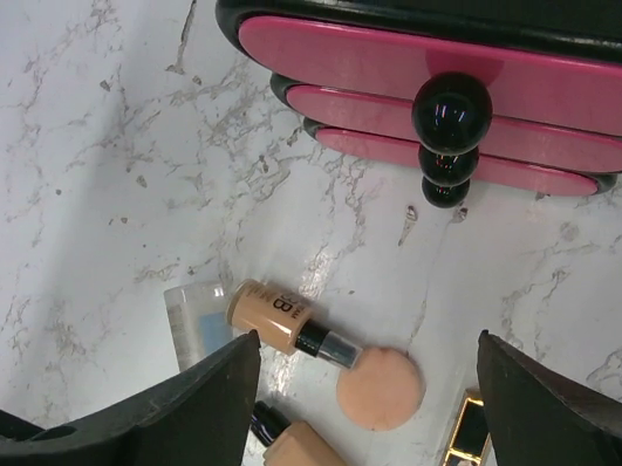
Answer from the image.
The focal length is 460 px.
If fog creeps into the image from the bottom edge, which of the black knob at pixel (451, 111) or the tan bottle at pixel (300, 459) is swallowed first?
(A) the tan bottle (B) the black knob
A
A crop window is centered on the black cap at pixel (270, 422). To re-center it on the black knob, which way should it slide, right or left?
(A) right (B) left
A
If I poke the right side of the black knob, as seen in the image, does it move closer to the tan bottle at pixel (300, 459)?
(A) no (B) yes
B
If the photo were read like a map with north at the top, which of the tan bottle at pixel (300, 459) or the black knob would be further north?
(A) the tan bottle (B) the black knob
B
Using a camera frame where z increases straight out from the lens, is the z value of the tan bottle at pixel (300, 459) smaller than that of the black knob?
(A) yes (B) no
B
